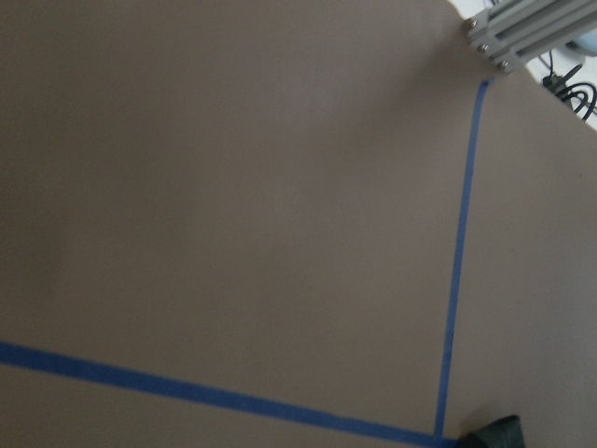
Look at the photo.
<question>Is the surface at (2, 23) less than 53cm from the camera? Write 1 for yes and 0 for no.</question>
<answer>1</answer>
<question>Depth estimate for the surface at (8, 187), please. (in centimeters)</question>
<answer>22.1cm</answer>
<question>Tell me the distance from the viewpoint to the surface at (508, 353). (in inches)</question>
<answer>15.2in</answer>
